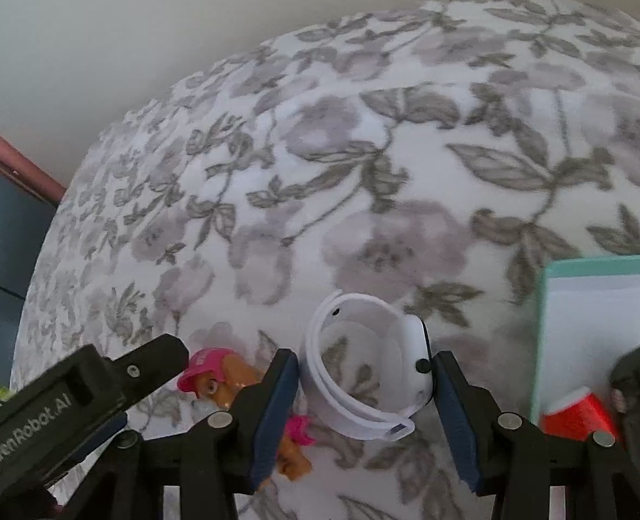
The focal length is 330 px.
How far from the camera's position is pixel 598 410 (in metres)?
0.077

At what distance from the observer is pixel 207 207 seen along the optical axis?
253 mm

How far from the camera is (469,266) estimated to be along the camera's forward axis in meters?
0.144

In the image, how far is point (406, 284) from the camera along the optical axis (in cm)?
15.6

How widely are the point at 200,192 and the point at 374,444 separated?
22.2cm

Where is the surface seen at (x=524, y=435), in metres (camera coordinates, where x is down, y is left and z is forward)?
(0.041, -0.047, 0.059)

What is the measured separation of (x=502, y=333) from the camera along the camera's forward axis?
126mm

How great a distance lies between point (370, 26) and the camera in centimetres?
27.3

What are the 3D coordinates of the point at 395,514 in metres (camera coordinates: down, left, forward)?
(0.114, -0.030, 0.114)

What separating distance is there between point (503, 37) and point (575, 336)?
0.764 ft

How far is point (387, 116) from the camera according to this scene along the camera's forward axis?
0.198 m

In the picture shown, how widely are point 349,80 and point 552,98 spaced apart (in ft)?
0.523

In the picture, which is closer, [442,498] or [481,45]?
[442,498]

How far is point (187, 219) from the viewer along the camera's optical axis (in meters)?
0.262

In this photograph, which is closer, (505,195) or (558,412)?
(558,412)

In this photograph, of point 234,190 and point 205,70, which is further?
point 205,70

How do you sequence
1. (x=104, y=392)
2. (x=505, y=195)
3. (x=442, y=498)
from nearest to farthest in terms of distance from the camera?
(x=104, y=392), (x=442, y=498), (x=505, y=195)

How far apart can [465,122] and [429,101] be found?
0.084ft

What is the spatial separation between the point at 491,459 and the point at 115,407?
0.105 metres

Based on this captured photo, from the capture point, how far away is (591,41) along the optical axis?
0.152 m

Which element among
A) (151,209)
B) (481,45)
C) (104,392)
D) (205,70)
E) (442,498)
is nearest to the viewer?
(104,392)

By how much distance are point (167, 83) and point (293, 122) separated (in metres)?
0.429

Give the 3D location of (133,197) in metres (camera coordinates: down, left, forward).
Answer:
(-0.076, 0.226, 0.350)
